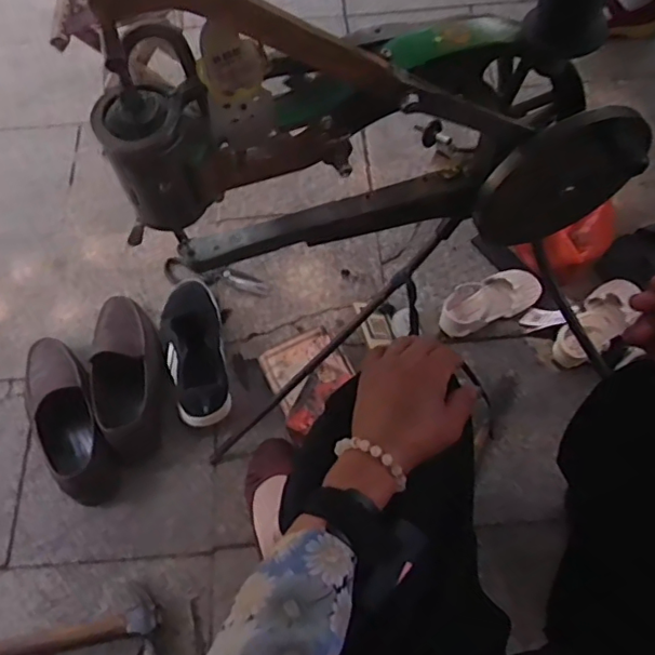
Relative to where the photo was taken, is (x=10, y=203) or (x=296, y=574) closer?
(x=296, y=574)

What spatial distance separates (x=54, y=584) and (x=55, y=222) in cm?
65.1

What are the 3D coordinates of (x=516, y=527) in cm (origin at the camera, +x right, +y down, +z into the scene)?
(26.4, 28.1, 84.7)

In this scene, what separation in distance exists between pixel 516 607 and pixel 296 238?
554 mm

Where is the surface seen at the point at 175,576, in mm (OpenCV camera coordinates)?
(-213, 349, 846)

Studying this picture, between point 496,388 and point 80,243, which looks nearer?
point 496,388

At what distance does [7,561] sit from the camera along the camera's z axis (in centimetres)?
85.8

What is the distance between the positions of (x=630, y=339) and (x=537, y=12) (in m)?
0.257

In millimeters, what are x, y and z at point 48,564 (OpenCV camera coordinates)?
(-395, 335, 853)

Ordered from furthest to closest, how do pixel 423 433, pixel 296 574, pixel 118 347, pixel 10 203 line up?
pixel 10 203 > pixel 118 347 > pixel 423 433 > pixel 296 574

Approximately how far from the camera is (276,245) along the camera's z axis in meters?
0.567

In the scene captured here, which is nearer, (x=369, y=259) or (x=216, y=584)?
(x=216, y=584)

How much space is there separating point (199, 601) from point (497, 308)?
2.004 feet

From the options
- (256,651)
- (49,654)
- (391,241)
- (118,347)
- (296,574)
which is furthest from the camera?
(391,241)

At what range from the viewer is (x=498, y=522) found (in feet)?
2.839

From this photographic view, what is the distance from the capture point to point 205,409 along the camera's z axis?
2.869 ft

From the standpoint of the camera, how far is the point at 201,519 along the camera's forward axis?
0.880 meters

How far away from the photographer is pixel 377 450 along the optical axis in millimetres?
440

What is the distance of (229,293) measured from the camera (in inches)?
41.44

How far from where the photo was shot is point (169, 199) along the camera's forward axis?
1.421 feet

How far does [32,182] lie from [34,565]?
72.2 cm

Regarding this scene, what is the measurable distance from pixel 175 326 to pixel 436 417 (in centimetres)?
55.9

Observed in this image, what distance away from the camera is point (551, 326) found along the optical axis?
0.922 meters
